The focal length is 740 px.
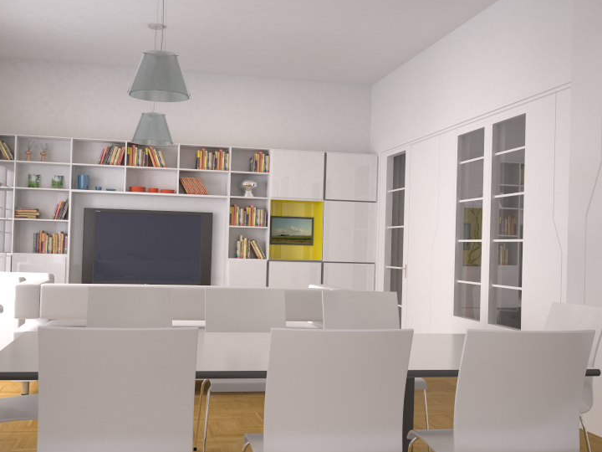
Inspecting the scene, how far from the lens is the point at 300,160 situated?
9.89m

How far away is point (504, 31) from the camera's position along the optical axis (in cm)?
673

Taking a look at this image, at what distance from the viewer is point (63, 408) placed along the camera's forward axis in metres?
2.24

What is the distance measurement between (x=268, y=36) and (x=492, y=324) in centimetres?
391

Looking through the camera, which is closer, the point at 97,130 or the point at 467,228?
the point at 467,228

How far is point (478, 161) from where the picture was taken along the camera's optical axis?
23.8ft

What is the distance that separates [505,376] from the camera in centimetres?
252

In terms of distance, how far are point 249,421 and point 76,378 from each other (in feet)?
9.56

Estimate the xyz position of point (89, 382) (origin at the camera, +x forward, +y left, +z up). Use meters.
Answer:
(2.23, 0.64, -0.47)

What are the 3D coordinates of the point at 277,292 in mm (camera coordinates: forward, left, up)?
(4402, 142, -395)

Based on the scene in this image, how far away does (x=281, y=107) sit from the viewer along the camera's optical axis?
10250mm

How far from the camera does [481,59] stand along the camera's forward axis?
717 centimetres

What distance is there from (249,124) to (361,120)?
1.60 meters

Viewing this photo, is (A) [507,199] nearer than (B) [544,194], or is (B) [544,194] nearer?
(B) [544,194]

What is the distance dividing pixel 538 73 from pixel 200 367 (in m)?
4.47

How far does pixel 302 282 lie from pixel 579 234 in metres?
5.08

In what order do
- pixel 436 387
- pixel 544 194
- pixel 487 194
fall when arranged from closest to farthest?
pixel 544 194
pixel 436 387
pixel 487 194

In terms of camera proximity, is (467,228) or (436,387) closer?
(436,387)

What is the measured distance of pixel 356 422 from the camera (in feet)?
7.97

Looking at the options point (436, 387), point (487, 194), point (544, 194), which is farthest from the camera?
point (487, 194)

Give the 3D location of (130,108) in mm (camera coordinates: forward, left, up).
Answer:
(9810, 2268, 1558)

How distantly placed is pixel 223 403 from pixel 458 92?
13.3 feet

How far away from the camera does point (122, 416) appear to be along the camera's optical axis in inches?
89.2
